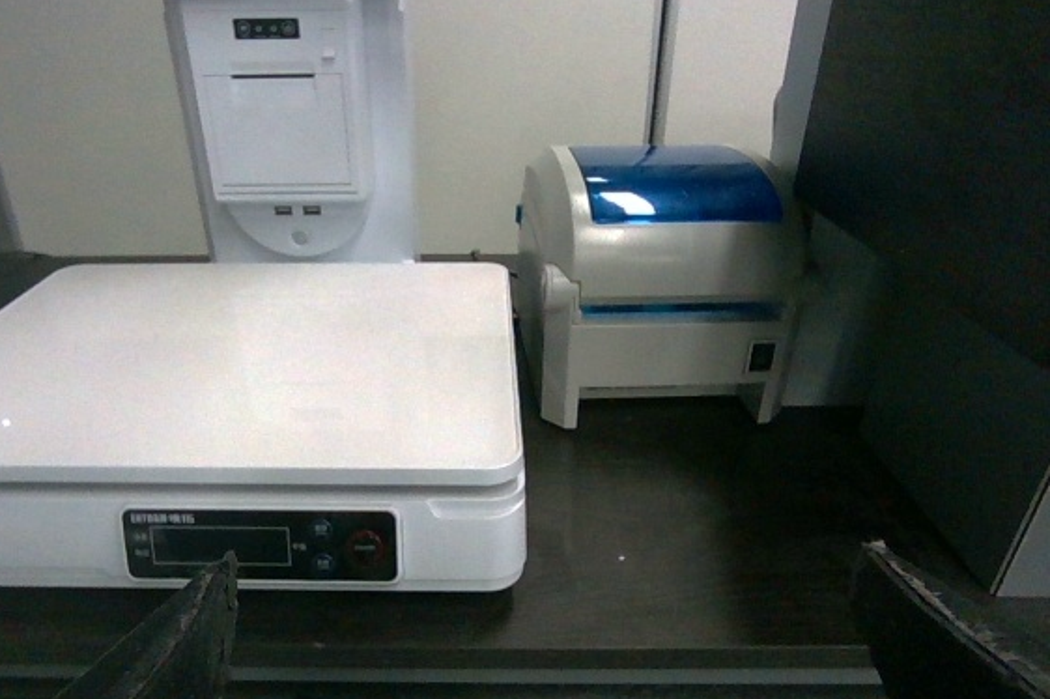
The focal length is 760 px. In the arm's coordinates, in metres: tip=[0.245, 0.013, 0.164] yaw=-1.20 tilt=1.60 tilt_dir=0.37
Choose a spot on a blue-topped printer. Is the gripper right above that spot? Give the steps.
Blue-topped printer: at (662, 255)
Going straight down, the gripper lands: below the picture
Gap right in the picture ≈ 0.108 m
Gap up in the picture ≈ 0.388 m
Picture right, in the arm's axes = (cos(yaw), sin(yaw)) = (cos(-1.20), sin(-1.20)) = (0.362, -0.932)
Picture up, in the arm's axes = (-sin(yaw), cos(yaw)) = (0.932, 0.362)
Move = gap right × picture right + gap up × picture up = 0.108 × (0.362, -0.932) + 0.388 × (0.932, 0.362) = (0.401, 0.040) m
Target = tip + move = (0.245, 0.013) + (0.401, 0.040) = (0.646, 0.053) m
Distance to move = √(0.401² + 0.040²) = 0.403 m
Lined up (within 0.02 m)? 0.403 ≥ 0.02, so no
